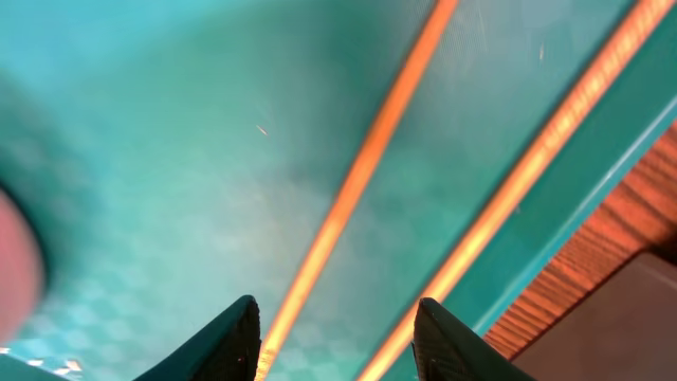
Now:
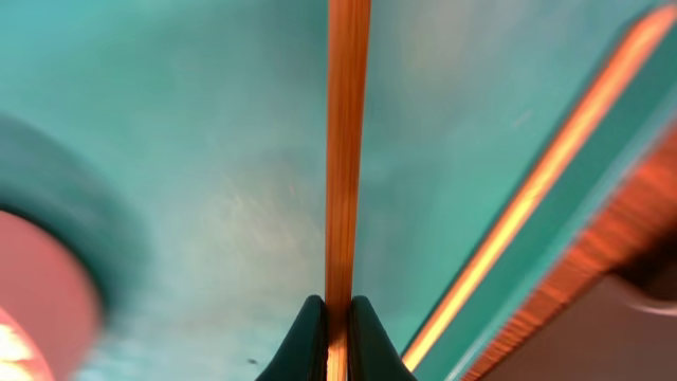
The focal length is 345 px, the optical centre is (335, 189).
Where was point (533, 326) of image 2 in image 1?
[552, 317]
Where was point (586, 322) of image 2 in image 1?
[617, 311]
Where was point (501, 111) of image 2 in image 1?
[515, 51]
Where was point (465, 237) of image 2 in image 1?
[472, 207]
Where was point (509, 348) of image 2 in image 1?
[523, 342]
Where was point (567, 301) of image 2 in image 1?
[591, 286]
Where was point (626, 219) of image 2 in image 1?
[667, 188]
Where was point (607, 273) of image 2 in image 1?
[643, 254]
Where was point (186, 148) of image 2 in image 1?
[153, 99]
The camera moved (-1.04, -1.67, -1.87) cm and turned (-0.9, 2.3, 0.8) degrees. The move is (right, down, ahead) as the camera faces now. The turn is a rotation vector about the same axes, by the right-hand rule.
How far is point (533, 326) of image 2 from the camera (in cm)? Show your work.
In image 1: (552, 317)
Lens distortion: small
Corrected for the turn = (552, 317) rotated by (0.9, -2.3, -0.8) degrees = (534, 305)
Shift in y = 305 - 326 = -21 px
Pixels from centre = 305 - 189 = 116 px
Depth = (focal length * move down - pixels from centre * move ahead) / shift = (345 * (-1.67) - 116 * (-1.87)) / (-21) = (-576.15 - (-216.92)) / (-21) = -359.23 / (-21) = 17.1 cm
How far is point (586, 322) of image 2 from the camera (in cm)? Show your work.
In image 1: (617, 311)
Lens distortion: small
Corrected for the turn = (617, 311) rotated by (0.9, -2.3, -0.8) degrees = (595, 298)
Shift in y = 298 - 322 = -24 px
Pixels from centre = 298 - 189 = 109 px
Depth = (focal length * move down - pixels from centre * move ahead) / shift = (345 * (-1.67) - 109 * (-1.87)) / (-24) = (-576.15 - (-203.83)) / (-24) = -372.32 / (-24) = 15.5 cm
